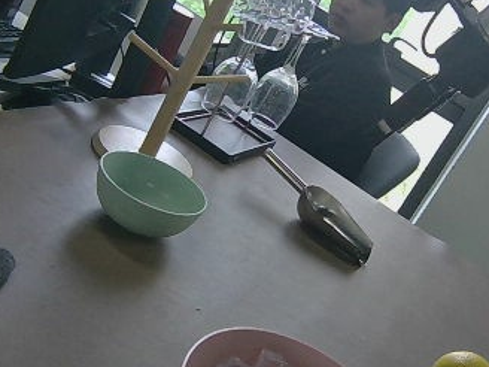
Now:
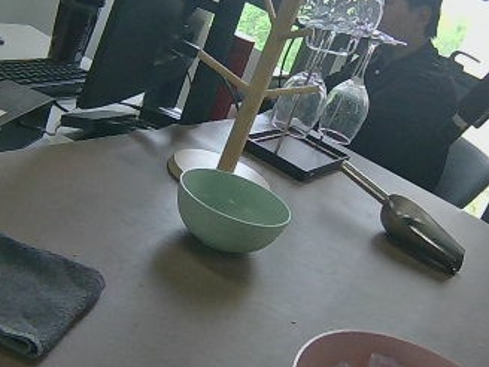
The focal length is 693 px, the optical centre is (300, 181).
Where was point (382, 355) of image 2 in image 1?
[271, 352]
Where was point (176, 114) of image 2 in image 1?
[108, 82]
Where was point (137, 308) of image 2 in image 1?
[46, 289]
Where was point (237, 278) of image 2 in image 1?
[149, 262]
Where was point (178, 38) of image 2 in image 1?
[114, 9]
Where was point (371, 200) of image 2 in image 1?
[290, 189]
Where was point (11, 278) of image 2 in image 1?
out of view
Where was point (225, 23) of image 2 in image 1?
out of view
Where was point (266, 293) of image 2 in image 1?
[175, 278]
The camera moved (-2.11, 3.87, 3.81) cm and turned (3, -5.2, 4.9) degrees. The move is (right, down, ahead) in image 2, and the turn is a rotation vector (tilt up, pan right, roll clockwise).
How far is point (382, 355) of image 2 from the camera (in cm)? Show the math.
Match in image 1: (271, 352)
Lens distortion: small
With the camera's turn undone = (271, 352) rotated by (-3, 5.2, -4.9) degrees = (350, 390)
Shift in y = 390 - 355 = 35 px
Pixels from centre = 390 - 181 = 209 px
Depth = (focal length · move down - pixels from centre · move ahead) / shift = (693 · 3.87 - 209 · 3.81) / 35 = (2681.91 - 796.29) / 35 = 1885.62 / 35 = 53.9 cm
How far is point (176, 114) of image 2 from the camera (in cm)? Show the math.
Match in image 1: (108, 82)
Lens distortion: small
With the camera's turn undone = (108, 82) rotated by (-3, 5.2, -4.9) degrees = (169, 134)
Shift in y = 134 - 114 = 20 px
Pixels from centre = 134 - 181 = -47 px
Depth = (focal length · move down - pixels from centre · move ahead) / shift = (693 · 3.87 - (-47) · 3.81) / 20 = (2681.91 - (-179.07)) / 20 = 2860.98 / 20 = 143.0 cm
